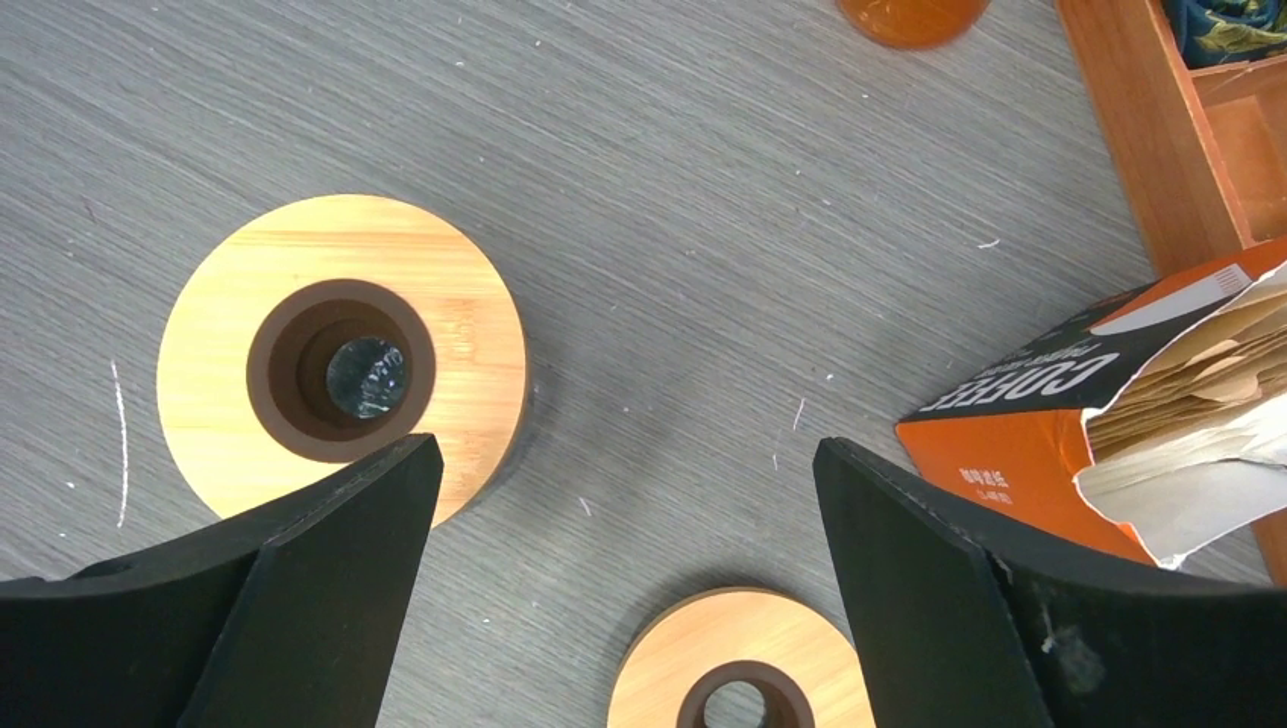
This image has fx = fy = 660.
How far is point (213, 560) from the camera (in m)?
0.077
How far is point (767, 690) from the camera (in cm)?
29.3
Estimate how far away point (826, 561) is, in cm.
31.8
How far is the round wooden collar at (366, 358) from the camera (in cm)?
21.6
